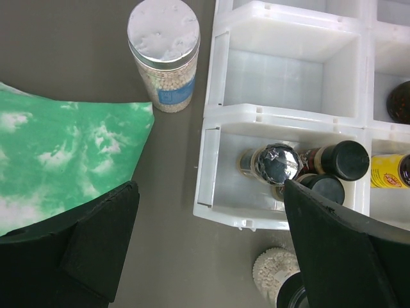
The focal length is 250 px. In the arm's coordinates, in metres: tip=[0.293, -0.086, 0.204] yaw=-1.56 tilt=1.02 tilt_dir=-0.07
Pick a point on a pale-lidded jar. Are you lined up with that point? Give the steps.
Pale-lidded jar: pixel (164, 54)
Going straight down, the gripper lands at: (194, 188)
Gap right in the picture: about -0.031 m
Gap up in the picture: about 0.100 m
Picture right, in the arm's axes = (cos(yaw), sin(yaw)) = (cos(-1.56), sin(-1.56)) = (0.011, -1.000)
Picture up, in the arm's axes = (-sin(yaw), cos(yaw)) = (1.000, 0.011)
Move = gap right * picture right + gap up * picture up = -0.031 * (0.011, -1.000) + 0.100 * (1.000, 0.011) = (0.100, 0.032) m
Target = tip + move = (0.293, -0.086) + (0.100, 0.032) = (0.393, -0.054) m
Length of the move = sqrt(0.100^2 + 0.032^2) = 0.105 m
Lined up (within 0.02 m)? 0.105 >= 0.02, so no
